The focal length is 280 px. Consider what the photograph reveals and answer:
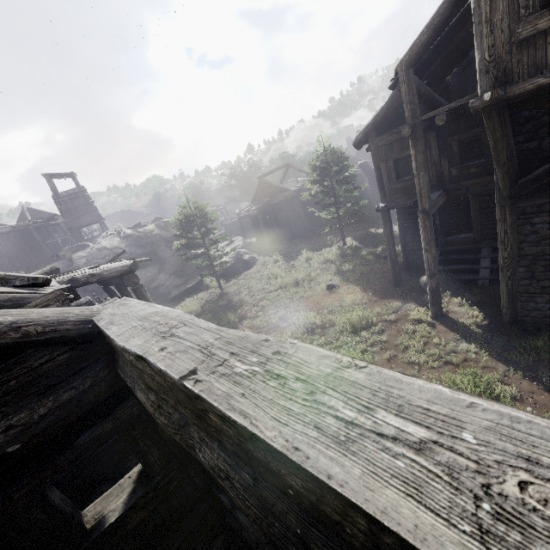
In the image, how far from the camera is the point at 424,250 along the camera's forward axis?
10.3m

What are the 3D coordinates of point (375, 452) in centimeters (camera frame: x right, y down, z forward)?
(23, 42, 65)

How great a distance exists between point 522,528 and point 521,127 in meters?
9.98

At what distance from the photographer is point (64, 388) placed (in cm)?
254

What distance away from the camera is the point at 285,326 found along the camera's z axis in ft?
45.9

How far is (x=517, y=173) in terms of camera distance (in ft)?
23.6

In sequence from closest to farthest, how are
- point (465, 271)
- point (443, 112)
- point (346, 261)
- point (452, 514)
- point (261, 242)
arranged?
point (452, 514) < point (443, 112) < point (465, 271) < point (346, 261) < point (261, 242)

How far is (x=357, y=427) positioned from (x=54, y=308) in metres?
2.96

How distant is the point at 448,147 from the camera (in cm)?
1045

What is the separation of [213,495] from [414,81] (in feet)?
37.1

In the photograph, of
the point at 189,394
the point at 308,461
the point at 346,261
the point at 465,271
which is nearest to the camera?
the point at 308,461

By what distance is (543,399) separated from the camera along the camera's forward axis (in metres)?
6.53

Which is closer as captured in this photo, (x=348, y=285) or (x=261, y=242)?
(x=348, y=285)

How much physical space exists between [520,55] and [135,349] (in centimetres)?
809

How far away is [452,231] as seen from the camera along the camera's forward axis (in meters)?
16.0

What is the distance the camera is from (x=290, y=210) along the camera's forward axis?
104ft

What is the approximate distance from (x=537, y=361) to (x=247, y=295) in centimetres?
1517

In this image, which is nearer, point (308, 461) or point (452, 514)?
point (452, 514)

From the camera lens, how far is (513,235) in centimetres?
813

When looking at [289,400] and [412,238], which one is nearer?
[289,400]

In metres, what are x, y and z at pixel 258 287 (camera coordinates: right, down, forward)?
(-1.25, 0.93, 20.50)

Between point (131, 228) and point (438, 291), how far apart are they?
28.9 meters

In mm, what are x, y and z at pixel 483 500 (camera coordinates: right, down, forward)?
(387, 419, 510)
